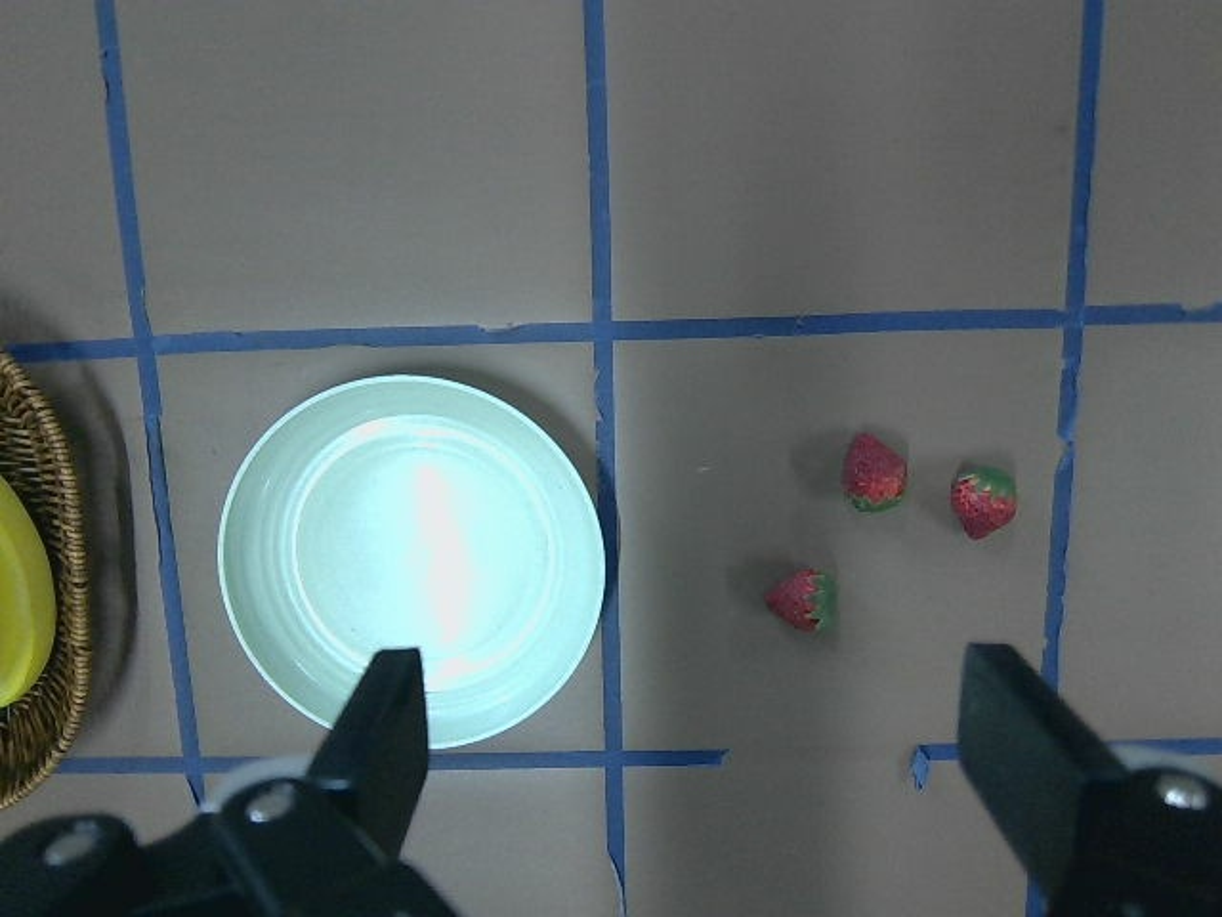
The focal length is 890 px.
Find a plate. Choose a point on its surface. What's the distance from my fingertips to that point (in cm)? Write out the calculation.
Where the fingertips would meet: at (690, 671), depth ≈ 15.9 cm
Plate: at (405, 511), depth ≈ 46.5 cm
Forward = object depth - fingertip depth = 46.5 - 15.9 = 30.6 cm
Right of the fingertips ≈ -12.6 cm
Down from the fingertips ≈ -0.9 cm
Straight-line distance = sqrt(forward^2 + right^2 + down^2) = sqrt(30.6^2 + (-12.6)^2 + (-0.9)^2) = 33.1 cm
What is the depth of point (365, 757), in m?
0.114
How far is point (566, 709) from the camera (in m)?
0.490
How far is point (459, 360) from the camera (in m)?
0.454
